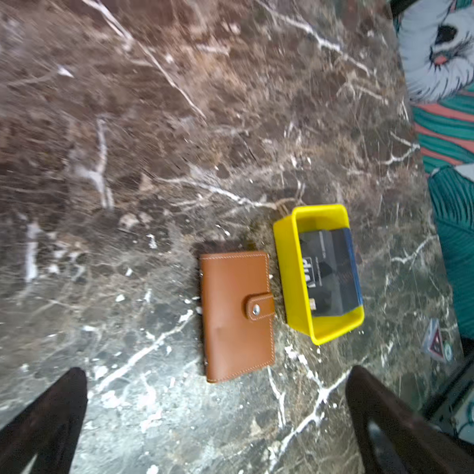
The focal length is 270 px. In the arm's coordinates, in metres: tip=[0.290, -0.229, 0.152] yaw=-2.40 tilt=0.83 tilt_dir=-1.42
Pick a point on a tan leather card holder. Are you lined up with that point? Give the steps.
Tan leather card holder: at (236, 293)
Going straight down, the gripper lands at: (119, 329)
Error right in the image: about 0.100 m
Error up in the image: about 0.024 m
Image right, in the arm's axes = (cos(yaw), sin(yaw)) = (cos(-2.40), sin(-2.40)) = (-0.737, -0.675)
Image up, in the arm's axes = (-sin(yaw), cos(yaw)) = (0.675, -0.737)
Move = error right * image right + error up * image up = 0.100 * (-0.737, -0.675) + 0.024 * (0.675, -0.737) = (-0.057, -0.085) m
New position = tip + move = (0.290, -0.229) + (-0.057, -0.085) = (0.233, -0.314) m
Length of the move = sqrt((-0.057)^2 + (-0.085)^2) = 0.102 m
Lined up (within 0.02 m)? 0.102 >= 0.02, so no
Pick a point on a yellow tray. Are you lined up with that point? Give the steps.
Yellow tray: at (296, 308)
Going straight down, the gripper lands at: (119, 329)
Error right in the image: about 0.175 m
Error up in the image: about 0.008 m
Image right, in the arm's axes = (cos(yaw), sin(yaw)) = (cos(-2.40), sin(-2.40)) = (-0.737, -0.675)
Image up, in the arm's axes = (-sin(yaw), cos(yaw)) = (0.675, -0.737)
Move = error right * image right + error up * image up = 0.175 * (-0.737, -0.675) + 0.008 * (0.675, -0.737) = (-0.124, -0.124) m
New position = tip + move = (0.290, -0.229) + (-0.124, -0.124) = (0.166, -0.353) m
Length of the move = sqrt((-0.124)^2 + (-0.124)^2) = 0.175 m
Lined up (within 0.02 m)? 0.175 >= 0.02, so no
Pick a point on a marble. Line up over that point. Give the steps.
Marble: at (75, 142)
Going straight down, the gripper lands at: (119, 329)
Error right in the image: about -0.043 m
Error up in the image: about 0.137 m
Image right, in the arm's axes = (cos(yaw), sin(yaw)) = (cos(-2.40), sin(-2.40)) = (-0.737, -0.675)
Image up, in the arm's axes = (-sin(yaw), cos(yaw)) = (0.675, -0.737)
Move = error right * image right + error up * image up = -0.043 * (-0.737, -0.675) + 0.137 * (0.675, -0.737) = (0.124, -0.072) m
New position = tip + move = (0.290, -0.229) + (0.124, -0.072) = (0.414, -0.301) m
Length of the move = sqrt(0.124^2 + (-0.072)^2) = 0.143 m
Lined up to begin with (within 0.02 m)? 0.143 >= 0.02, so no
